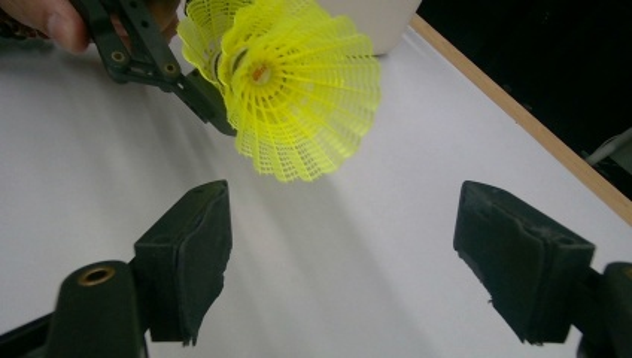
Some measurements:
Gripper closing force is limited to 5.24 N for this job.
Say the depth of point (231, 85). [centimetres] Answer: 14.9 centimeters
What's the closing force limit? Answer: 5.24 N
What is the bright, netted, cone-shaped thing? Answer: It is a yellow plastic shuttlecock.
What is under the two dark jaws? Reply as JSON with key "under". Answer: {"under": "white surface"}
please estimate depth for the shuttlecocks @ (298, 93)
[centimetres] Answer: 16.5 centimeters
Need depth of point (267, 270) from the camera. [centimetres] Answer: 19.9 centimeters
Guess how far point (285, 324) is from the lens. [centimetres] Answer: 18.4 centimeters
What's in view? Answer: Yellow shuttlecocks, a hand, dark gripper parts, a white object and a white surface with a wooden edge are in view.
